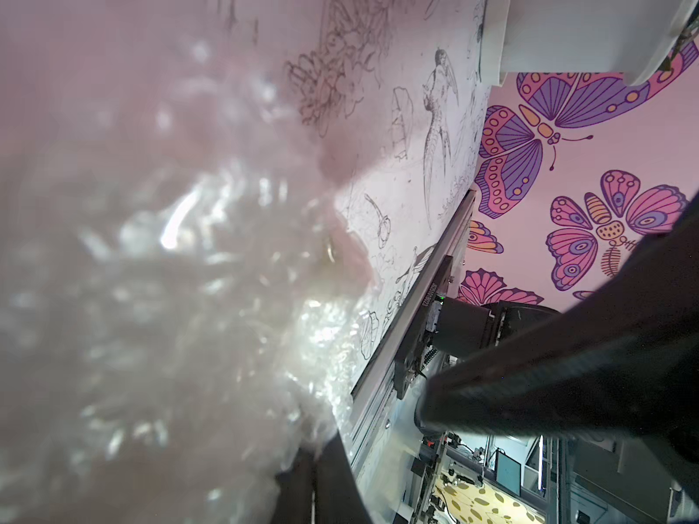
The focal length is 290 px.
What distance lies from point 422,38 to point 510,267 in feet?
1.726

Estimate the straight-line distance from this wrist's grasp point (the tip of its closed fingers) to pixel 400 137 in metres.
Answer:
0.133

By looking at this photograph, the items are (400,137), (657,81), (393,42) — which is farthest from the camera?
(657,81)

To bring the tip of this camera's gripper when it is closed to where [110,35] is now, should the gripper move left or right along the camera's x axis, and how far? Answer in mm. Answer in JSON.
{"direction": "left", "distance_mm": 26}

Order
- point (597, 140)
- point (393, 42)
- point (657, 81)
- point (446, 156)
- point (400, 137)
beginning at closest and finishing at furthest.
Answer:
1. point (393, 42)
2. point (400, 137)
3. point (446, 156)
4. point (657, 81)
5. point (597, 140)

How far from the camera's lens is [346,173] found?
0.116 metres

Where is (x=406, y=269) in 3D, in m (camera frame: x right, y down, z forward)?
(0.044, 0.005, 0.247)

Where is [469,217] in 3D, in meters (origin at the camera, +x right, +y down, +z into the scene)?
(0.204, -0.074, 0.535)

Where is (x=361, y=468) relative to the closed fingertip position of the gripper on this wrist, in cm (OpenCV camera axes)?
(2.0, 12.7, 17.7)

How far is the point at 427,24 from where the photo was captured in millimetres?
153

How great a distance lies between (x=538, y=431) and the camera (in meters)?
0.090

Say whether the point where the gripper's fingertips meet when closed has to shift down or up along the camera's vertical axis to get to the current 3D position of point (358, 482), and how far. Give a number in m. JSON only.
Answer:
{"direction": "down", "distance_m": 0.144}

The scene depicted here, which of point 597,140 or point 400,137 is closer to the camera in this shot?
point 400,137

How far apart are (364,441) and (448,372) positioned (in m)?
0.212

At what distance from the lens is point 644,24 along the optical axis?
25.6 cm

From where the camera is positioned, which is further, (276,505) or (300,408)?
(300,408)

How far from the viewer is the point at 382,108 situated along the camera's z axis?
0.431 ft

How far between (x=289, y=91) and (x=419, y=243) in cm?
20.4

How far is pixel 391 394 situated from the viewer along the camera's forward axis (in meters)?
0.308

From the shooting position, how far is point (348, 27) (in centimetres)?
9.5

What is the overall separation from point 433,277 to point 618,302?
0.273 meters

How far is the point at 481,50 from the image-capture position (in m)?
0.296

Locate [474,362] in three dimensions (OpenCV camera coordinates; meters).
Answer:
(0.029, 0.022, 0.074)

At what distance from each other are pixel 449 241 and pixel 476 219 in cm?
20.6

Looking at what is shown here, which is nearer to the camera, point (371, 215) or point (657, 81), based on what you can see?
point (371, 215)

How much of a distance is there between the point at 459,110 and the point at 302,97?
235mm

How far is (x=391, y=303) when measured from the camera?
0.225m
